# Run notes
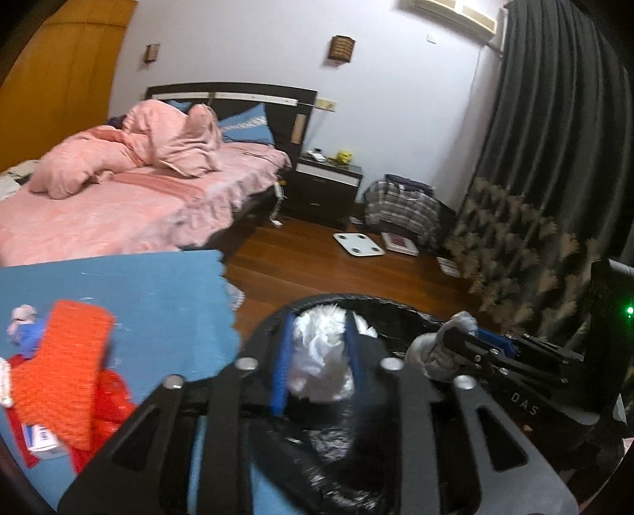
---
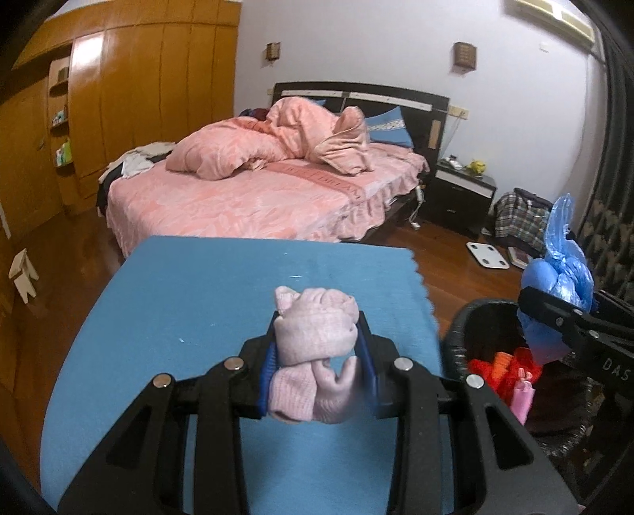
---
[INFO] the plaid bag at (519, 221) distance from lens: 55.0 inches
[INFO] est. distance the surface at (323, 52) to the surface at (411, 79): 39.7 inches
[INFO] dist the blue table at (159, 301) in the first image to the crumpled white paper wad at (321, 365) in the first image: 10.9 inches
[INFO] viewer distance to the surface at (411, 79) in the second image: 62.9 inches
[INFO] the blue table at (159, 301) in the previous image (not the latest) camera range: 11.0 inches
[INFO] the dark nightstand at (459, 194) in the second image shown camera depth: 60.8 inches
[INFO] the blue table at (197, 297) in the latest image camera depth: 13.6 inches
